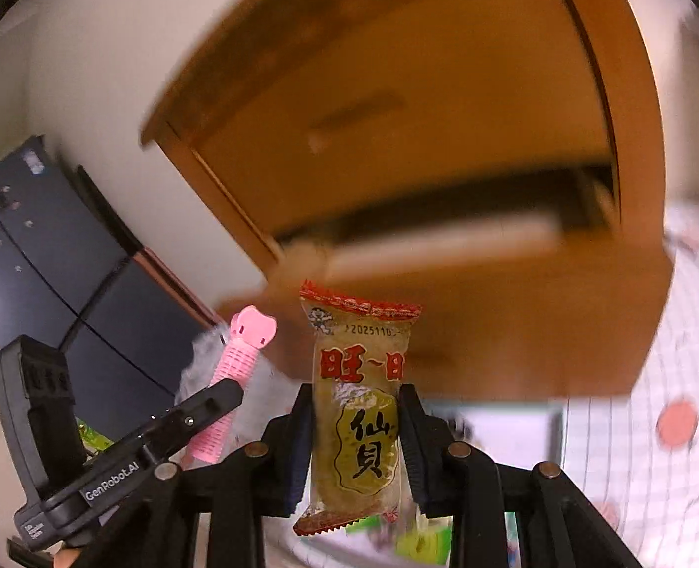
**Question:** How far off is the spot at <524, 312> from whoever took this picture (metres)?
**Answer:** 0.152

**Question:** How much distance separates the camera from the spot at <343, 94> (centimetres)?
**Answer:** 21.3

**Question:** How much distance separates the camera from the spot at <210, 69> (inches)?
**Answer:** 8.6

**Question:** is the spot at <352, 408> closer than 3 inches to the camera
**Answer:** No

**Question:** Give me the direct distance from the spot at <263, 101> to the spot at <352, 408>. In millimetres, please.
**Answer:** 266

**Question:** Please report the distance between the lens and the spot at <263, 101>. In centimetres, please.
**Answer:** 23.7

